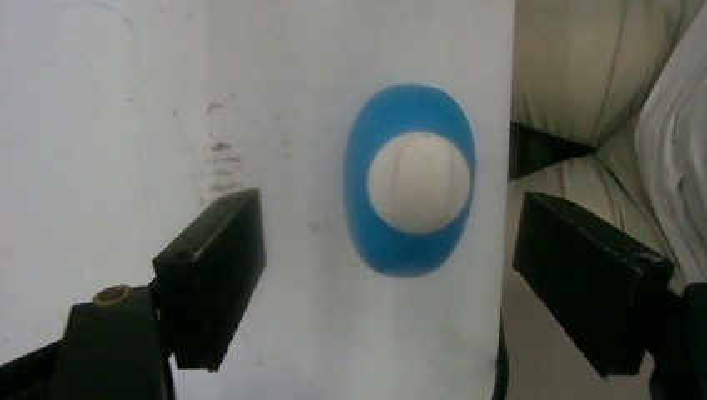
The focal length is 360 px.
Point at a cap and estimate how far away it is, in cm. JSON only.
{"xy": [419, 180], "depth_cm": 11.4}
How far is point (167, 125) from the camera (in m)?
0.303
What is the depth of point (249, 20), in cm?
28.5
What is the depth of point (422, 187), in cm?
11.4
